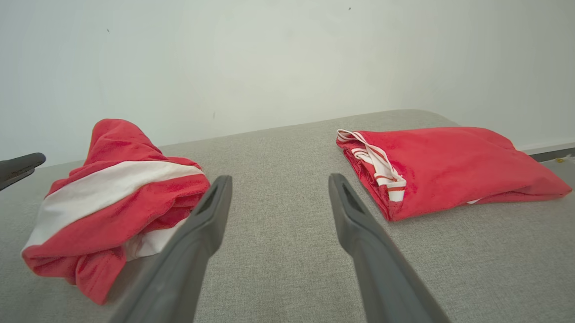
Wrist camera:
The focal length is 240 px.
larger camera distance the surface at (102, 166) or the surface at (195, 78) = surface at (195, 78)
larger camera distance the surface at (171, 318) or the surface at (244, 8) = surface at (244, 8)
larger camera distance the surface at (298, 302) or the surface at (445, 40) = surface at (445, 40)
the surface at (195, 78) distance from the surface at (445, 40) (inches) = 25
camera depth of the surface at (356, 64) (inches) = 25
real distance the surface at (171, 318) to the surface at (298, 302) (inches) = 6
